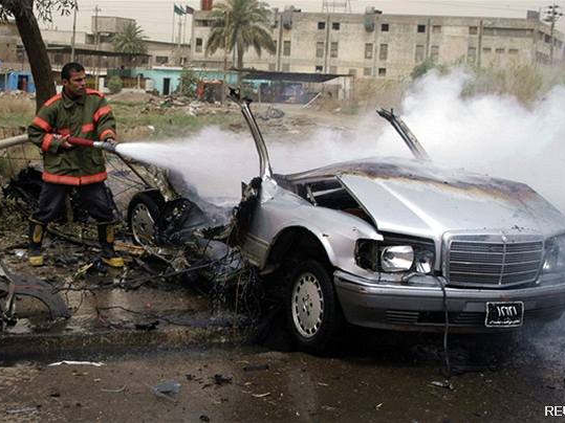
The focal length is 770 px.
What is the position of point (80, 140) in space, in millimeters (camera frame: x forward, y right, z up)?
(7037, -1836, 642)

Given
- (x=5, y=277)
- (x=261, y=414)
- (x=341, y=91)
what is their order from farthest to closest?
(x=341, y=91) → (x=5, y=277) → (x=261, y=414)

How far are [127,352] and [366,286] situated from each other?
1.86 m

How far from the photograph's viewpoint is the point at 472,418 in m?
4.48

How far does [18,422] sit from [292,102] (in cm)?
5584

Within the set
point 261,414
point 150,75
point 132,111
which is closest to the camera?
point 261,414

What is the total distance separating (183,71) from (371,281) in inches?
2339

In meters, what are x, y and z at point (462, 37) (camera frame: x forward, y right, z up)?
(76.24, 17.83, 17.26)

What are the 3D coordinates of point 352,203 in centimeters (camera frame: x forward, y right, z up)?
(582, 53, 6)

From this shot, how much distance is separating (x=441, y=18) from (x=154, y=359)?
245 ft

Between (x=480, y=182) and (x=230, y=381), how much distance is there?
254 centimetres

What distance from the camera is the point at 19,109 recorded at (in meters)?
38.8

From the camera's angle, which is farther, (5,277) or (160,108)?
(160,108)

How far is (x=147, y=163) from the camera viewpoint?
301 inches

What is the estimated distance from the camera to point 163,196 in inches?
309

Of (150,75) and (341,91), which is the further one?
(150,75)

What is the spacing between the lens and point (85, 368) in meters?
4.98

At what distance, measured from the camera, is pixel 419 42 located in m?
77.8

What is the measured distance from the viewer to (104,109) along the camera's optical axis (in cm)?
726

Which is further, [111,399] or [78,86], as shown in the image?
[78,86]

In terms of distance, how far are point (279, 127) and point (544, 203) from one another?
21975mm

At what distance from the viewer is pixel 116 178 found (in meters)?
9.58

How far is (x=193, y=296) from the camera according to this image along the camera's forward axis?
22.3 ft
